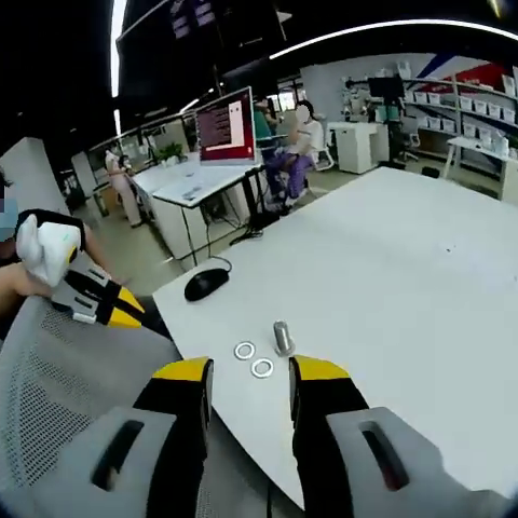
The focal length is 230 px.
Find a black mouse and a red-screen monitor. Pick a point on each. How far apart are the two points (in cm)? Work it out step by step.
Black mouse: at (207, 281), depth ≈ 50.1 cm
Red-screen monitor: at (223, 119), depth ≈ 64.5 cm
Gap across the image ≈ 50.6 cm
Depth gap = 64.5 − 50.1 = 14.4 cm
Straight-line distance = √(gap across the image² + depth gap²) = √(50.6² + 14.4²) = 52.6 cm
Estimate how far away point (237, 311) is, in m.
0.433
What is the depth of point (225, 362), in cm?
34.6
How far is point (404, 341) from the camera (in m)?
0.272
